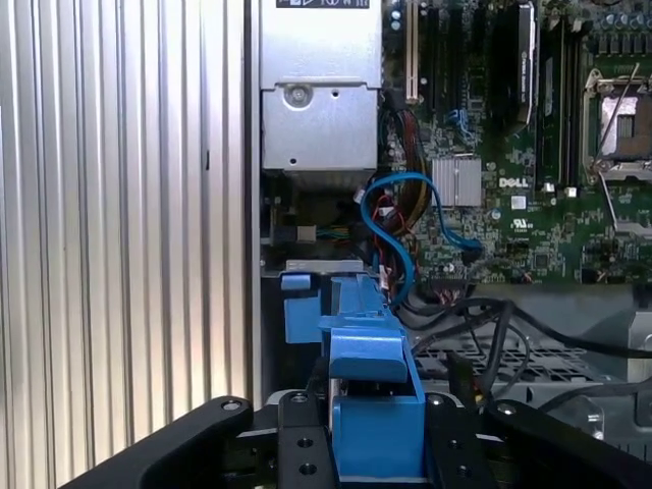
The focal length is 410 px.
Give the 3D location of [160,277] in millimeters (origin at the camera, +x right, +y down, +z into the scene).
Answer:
(-156, 26, 382)

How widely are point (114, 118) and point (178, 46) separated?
9.1 cm

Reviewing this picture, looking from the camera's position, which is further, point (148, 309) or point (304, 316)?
point (148, 309)

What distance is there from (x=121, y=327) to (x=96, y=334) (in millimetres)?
25

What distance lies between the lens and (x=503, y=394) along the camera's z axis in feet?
0.953

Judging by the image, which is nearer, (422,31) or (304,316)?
(304,316)

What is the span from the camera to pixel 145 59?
373 millimetres

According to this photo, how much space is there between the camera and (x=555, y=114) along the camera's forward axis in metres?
0.339

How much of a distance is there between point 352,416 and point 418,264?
0.897 feet

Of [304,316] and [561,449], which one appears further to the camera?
[304,316]

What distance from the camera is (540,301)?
1.251 feet

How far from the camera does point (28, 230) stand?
1.243ft

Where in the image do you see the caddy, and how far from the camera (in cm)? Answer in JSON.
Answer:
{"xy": [373, 377], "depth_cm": 10.7}

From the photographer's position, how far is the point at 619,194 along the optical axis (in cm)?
36.6

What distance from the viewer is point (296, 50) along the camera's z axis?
214 millimetres

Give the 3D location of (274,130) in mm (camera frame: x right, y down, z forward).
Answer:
(-27, -64, 217)

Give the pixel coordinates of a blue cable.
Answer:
[386, 237]

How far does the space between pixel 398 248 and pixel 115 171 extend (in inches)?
11.00

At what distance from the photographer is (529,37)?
288 millimetres
